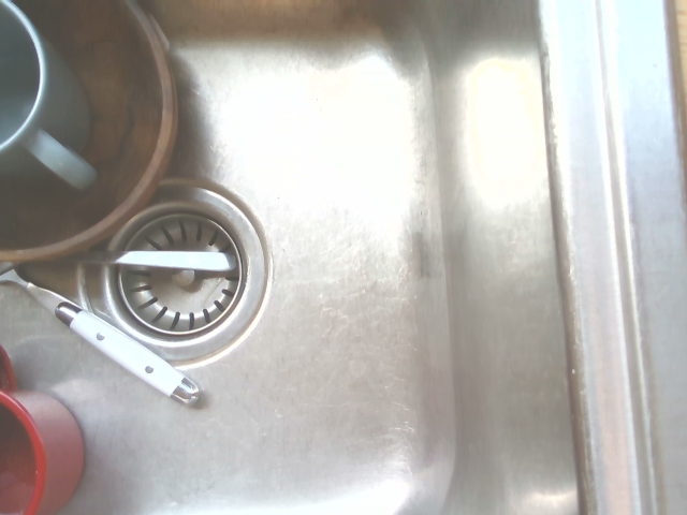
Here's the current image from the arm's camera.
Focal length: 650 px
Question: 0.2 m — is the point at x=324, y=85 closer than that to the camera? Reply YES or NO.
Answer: NO

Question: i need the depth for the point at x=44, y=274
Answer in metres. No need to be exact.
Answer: Roughly 0.40 m.

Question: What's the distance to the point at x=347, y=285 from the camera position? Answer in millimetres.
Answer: It's roughly 399 mm from the lens.

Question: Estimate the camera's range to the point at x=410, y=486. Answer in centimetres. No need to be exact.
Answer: Its depth is about 39 cm.

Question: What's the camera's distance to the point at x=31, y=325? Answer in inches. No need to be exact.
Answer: Estimated at 16 in.

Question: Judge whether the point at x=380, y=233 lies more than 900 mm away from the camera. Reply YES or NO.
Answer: NO

